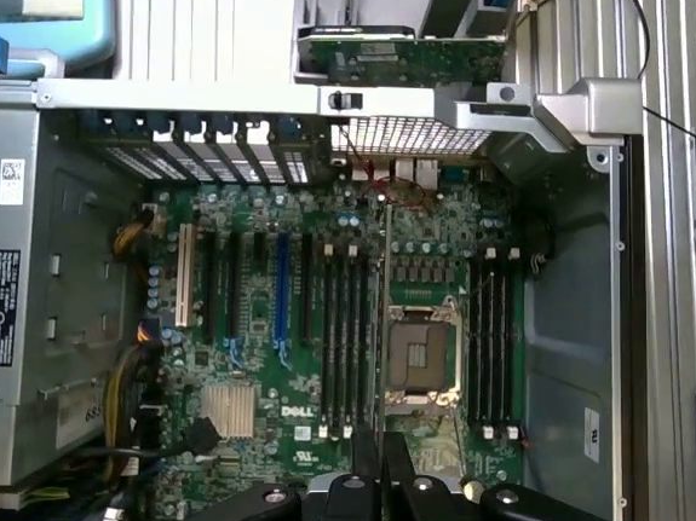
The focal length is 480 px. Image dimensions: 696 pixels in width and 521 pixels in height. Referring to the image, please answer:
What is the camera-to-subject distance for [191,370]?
400 mm

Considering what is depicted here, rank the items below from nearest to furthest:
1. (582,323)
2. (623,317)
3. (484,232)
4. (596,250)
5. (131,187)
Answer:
(623,317)
(596,250)
(582,323)
(131,187)
(484,232)

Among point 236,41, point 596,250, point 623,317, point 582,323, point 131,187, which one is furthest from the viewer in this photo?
point 236,41

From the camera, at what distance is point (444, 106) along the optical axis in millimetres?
275

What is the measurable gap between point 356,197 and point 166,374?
8.69 inches

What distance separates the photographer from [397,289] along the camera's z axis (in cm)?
41.0

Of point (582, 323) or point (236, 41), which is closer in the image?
point (582, 323)

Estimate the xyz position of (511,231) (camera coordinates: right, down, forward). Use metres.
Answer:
(0.142, -0.025, 0.416)

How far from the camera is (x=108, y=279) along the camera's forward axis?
35.0cm

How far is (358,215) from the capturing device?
414mm

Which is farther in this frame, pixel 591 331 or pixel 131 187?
pixel 131 187

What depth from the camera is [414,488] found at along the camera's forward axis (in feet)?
0.322

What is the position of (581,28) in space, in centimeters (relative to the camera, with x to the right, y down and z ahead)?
(22.1, -22.0, 45.3)

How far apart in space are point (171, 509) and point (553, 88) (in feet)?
1.657

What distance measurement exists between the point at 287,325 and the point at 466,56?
259mm

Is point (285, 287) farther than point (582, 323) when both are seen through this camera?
Yes

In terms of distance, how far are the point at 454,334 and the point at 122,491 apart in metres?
0.285

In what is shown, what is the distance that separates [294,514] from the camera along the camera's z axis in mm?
91

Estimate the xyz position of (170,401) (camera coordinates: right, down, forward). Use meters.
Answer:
(-0.150, 0.120, 0.397)

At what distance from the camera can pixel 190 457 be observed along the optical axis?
393 mm

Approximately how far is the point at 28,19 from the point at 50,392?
0.328m

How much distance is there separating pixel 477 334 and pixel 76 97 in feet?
1.103

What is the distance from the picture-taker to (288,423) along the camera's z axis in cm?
39.8
